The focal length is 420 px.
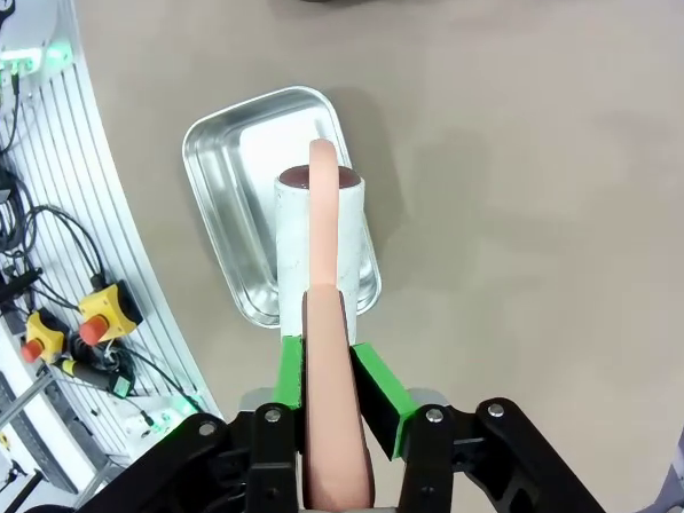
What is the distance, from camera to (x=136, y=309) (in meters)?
0.618

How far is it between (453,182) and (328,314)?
0.746 feet

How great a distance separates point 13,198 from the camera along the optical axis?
0.582 meters

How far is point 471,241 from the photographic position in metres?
0.354

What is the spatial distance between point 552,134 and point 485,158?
65 millimetres

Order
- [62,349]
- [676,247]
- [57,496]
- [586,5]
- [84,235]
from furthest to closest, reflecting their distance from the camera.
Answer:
[57,496] > [62,349] > [84,235] > [676,247] > [586,5]

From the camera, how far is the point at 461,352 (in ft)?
1.292

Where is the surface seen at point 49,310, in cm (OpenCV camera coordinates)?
(-57.6, 10.5, 66.9)

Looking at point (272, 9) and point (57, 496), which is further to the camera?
point (57, 496)

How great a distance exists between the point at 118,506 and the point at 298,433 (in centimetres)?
5.4

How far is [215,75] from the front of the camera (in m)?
0.336

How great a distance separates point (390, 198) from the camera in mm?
353

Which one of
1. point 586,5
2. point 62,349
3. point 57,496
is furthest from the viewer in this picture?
point 57,496

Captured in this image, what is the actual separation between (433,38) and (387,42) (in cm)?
3.8

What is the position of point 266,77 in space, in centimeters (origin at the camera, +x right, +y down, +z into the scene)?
(-6.5, -15.5, 33.1)

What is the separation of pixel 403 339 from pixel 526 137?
22.1 cm

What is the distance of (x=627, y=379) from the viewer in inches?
14.78

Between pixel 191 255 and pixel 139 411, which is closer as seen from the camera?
pixel 191 255

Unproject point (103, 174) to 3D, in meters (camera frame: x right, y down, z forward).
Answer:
(-0.362, -0.126, 0.550)

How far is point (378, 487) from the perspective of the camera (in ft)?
1.578

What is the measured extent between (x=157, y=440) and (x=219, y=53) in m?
0.637

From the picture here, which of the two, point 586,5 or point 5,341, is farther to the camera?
point 5,341

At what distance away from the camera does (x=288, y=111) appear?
1.099 ft
